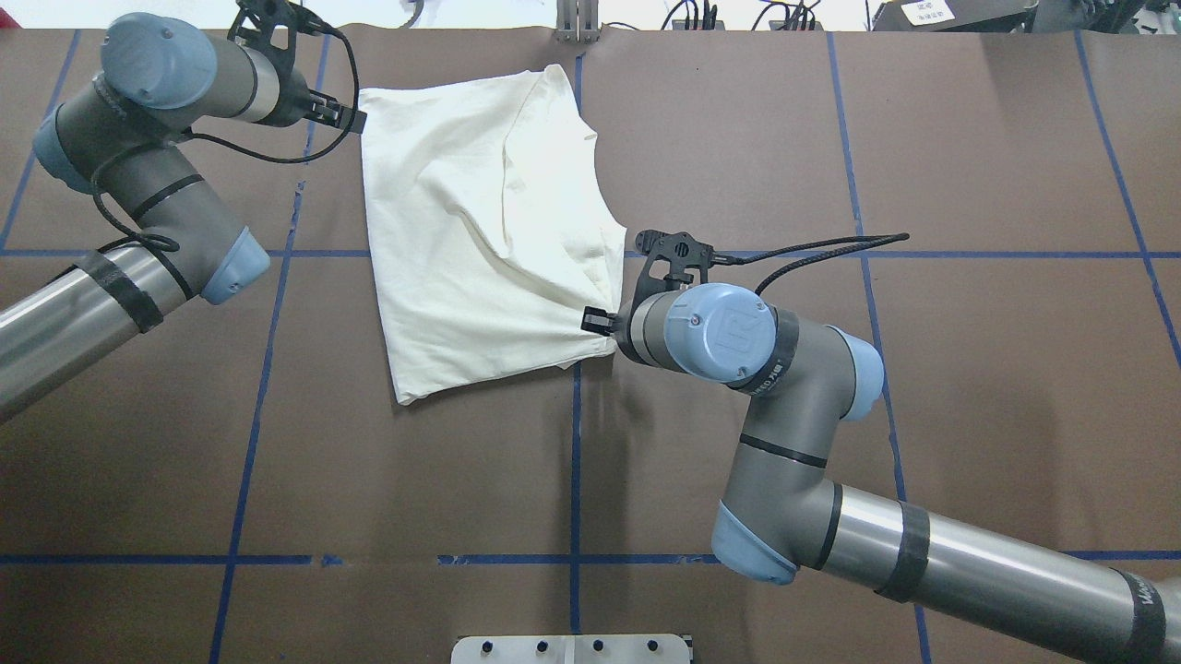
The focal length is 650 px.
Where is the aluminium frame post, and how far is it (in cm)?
(576, 20), 99.0 cm
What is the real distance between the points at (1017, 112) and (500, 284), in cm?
82.9
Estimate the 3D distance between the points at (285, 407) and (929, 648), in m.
0.82
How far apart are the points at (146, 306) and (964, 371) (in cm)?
93.2
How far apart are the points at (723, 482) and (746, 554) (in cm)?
26.2
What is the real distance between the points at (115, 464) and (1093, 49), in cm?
153.1
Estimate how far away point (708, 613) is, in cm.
73.8
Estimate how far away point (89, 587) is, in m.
0.74
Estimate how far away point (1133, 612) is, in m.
0.47
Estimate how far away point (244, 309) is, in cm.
86.1
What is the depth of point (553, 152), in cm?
93.9
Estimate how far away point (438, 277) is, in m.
0.86
